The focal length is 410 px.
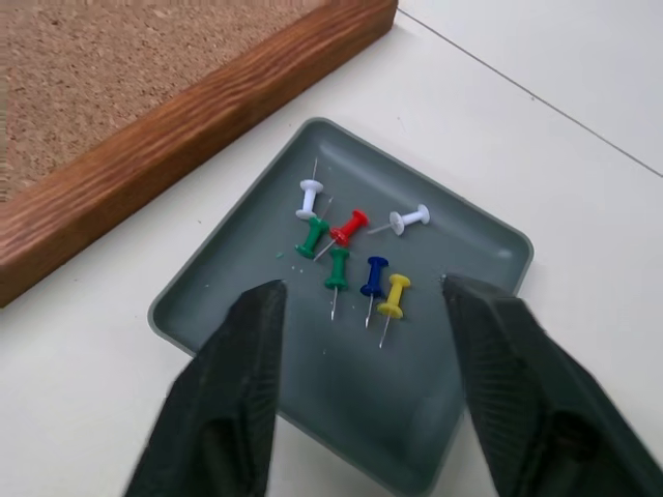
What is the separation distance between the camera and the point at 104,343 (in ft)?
0.429

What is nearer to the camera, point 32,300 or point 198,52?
point 32,300

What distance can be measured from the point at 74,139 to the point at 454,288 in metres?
0.129

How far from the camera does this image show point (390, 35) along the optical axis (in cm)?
20.6

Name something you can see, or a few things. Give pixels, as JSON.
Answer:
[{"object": "dark grey tray", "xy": [414, 375]}]

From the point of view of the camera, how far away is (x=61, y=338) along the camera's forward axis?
0.129 meters

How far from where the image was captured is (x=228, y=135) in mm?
159

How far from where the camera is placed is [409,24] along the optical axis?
213 mm

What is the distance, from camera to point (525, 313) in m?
0.073

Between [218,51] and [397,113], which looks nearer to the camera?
[218,51]

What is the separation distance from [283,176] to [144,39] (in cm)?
7.4

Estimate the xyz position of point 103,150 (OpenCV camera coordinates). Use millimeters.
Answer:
(-74, -33, 135)

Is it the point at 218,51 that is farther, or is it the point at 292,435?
the point at 218,51

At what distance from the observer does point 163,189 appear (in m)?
0.149

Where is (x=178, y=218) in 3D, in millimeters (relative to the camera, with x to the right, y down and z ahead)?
(-54, -11, 150)

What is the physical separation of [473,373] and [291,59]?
0.139 meters

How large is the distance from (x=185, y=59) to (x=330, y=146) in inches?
2.54

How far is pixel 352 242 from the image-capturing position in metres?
0.159
